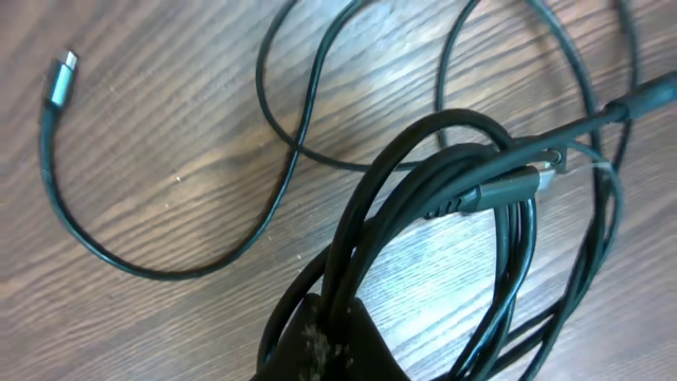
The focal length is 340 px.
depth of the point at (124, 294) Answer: 228 mm
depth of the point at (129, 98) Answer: 190 mm
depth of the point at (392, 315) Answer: 238 mm
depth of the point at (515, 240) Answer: 119 mm
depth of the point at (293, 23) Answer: 180 mm
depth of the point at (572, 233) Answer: 222 mm
